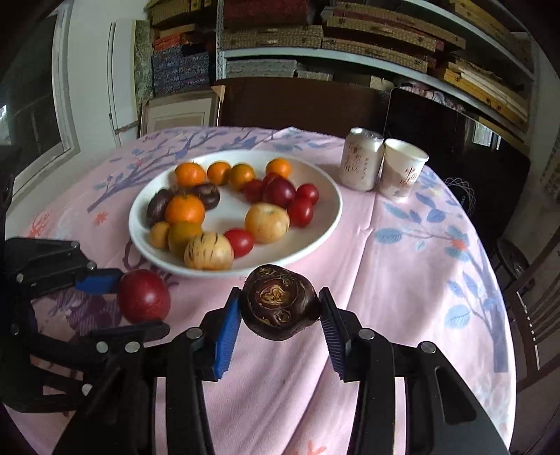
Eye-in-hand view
<question>Estimate, in the real 3D scene, the distance from the surface at [391, 279] to the surface at [411, 269]. Report lengths in centimetres.</question>
<answer>3.1</answer>
<question>More than 53 centimeters between the camera and the surface at [148, 177]? Answer yes or no.</question>
<answer>no</answer>
<question>Distance of the surface at [301, 277] relative to the surface at [253, 281] in centimetres?</question>
<answer>2.7</answer>
